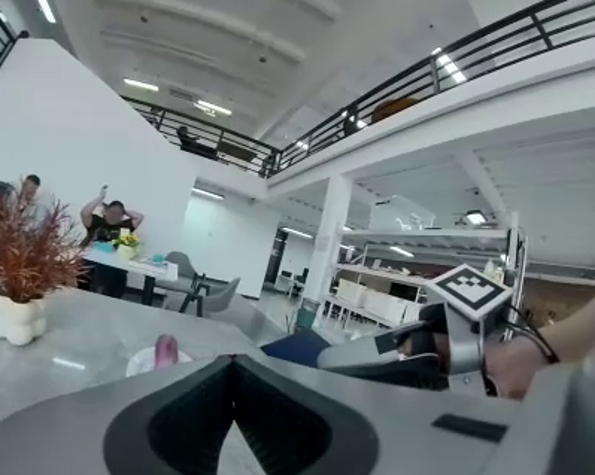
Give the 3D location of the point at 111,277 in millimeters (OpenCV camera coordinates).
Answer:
(-1464, 325, 1368)

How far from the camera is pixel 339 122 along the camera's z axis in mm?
3617

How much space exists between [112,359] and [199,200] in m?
4.636

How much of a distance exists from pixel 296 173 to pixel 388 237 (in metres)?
2.069

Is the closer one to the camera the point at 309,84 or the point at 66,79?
the point at 66,79

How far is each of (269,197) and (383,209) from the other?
282.5 cm

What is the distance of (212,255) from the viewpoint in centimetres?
460.3

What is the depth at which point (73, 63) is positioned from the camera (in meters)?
1.614

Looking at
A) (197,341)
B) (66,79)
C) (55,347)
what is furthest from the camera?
(66,79)

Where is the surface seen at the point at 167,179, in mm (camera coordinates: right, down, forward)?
(-1615, -781, 2504)

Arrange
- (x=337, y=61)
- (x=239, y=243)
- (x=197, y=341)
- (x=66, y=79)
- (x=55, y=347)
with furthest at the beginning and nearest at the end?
(x=239, y=243) > (x=337, y=61) > (x=66, y=79) > (x=197, y=341) > (x=55, y=347)

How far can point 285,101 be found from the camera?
16.811 ft

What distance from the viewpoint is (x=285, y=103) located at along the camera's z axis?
5.117 m

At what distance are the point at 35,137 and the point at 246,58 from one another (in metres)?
4.606

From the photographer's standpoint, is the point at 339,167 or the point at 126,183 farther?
the point at 339,167

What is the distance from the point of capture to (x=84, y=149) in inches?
71.55

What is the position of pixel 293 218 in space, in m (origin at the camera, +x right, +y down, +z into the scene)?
(-0.102, -0.486, 5.724)

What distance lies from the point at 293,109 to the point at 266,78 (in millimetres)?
1111

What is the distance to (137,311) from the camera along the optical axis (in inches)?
20.75

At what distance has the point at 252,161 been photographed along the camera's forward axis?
4587 mm

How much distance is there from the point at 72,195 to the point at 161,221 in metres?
1.176

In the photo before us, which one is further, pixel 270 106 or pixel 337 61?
pixel 270 106

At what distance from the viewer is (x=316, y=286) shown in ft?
8.943
